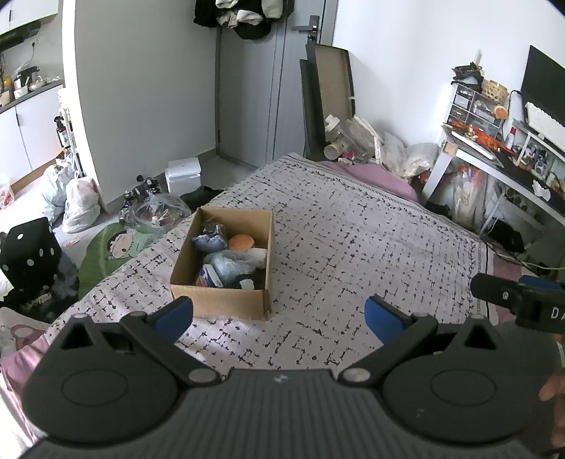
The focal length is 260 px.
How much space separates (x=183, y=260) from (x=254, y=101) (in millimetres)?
1321

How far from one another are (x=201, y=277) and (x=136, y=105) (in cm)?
120.7

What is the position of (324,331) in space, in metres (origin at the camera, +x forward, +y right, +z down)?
(0.420, 0.075, 0.162)

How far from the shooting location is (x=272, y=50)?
1.181m

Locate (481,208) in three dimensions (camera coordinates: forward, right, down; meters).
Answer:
(0.866, 0.847, -0.114)

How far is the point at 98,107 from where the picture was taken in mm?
941

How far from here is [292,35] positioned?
107.6 cm

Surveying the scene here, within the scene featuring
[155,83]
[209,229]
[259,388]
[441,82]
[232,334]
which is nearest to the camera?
[259,388]

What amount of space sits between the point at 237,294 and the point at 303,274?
18.3 cm

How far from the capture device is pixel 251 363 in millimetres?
376

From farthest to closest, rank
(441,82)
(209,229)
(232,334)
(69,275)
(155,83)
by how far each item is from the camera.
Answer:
(155,83)
(69,275)
(441,82)
(209,229)
(232,334)

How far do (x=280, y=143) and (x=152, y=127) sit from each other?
0.768 m

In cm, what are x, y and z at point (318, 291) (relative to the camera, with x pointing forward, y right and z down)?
(48.4, 7.3, 10.5)

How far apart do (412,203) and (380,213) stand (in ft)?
0.446

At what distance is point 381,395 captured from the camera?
5.1 centimetres

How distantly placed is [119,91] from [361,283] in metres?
1.355

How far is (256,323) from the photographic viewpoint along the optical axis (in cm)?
43.3

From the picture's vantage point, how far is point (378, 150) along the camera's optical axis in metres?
0.868

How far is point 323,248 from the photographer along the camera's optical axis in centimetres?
58.0

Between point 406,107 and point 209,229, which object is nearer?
point 209,229

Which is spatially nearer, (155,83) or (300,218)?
(300,218)

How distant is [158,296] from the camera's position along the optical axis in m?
0.451

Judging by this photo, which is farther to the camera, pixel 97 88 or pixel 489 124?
pixel 97 88
